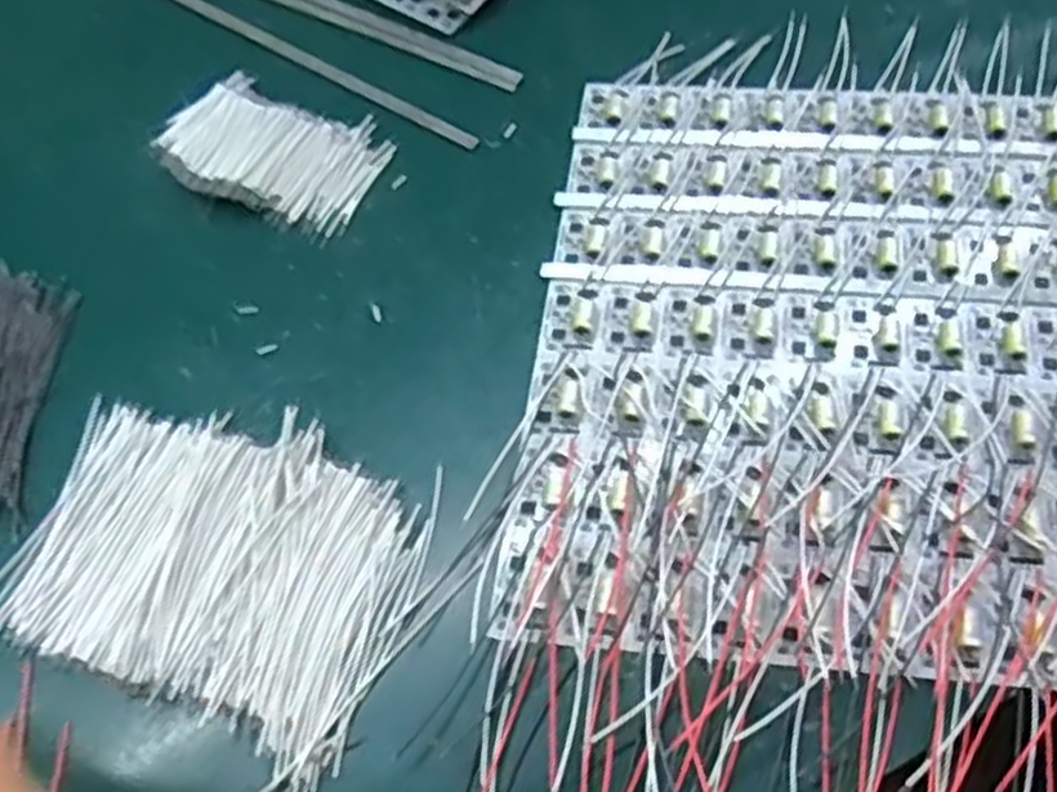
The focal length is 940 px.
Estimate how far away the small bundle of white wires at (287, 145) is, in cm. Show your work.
Opposite edges: (170, 118), (368, 194)
Real size ≈ 9.1 cm
Size in the image = √((368 − 170)² + (194 − 118)²) = 212 px
Depth = focal length × real size ÷ size in the image = 940 × 9.1 ÷ 212 = 40.3 cm
